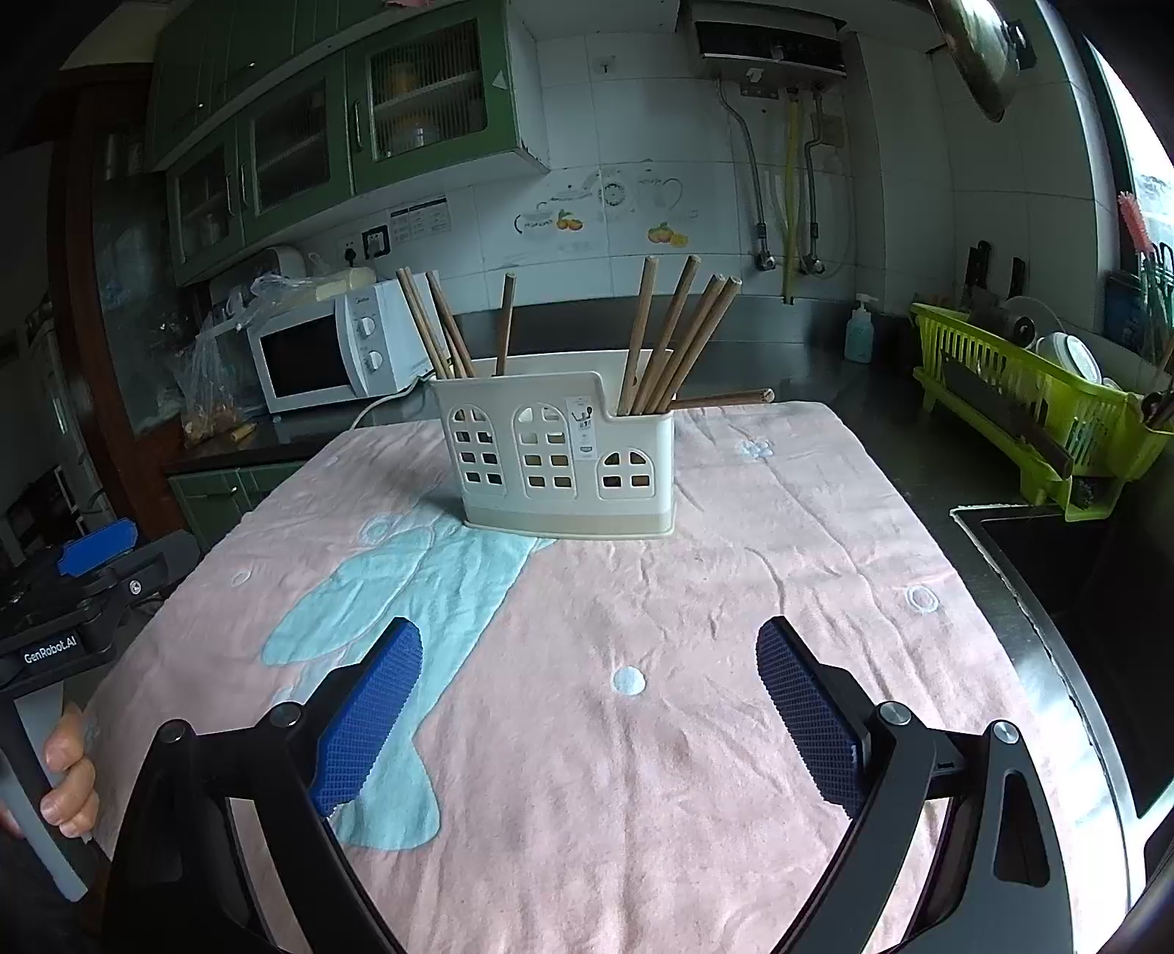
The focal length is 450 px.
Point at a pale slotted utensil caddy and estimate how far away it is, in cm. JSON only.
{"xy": [544, 455], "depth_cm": 34.9}
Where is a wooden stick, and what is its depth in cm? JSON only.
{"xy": [658, 359], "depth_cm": 28.1}
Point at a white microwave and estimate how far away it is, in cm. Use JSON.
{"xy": [352, 346], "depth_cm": 80.8}
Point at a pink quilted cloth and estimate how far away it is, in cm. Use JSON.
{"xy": [666, 816], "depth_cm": 17.8}
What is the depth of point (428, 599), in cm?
33.2
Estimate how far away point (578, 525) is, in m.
0.38
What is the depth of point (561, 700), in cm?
24.7
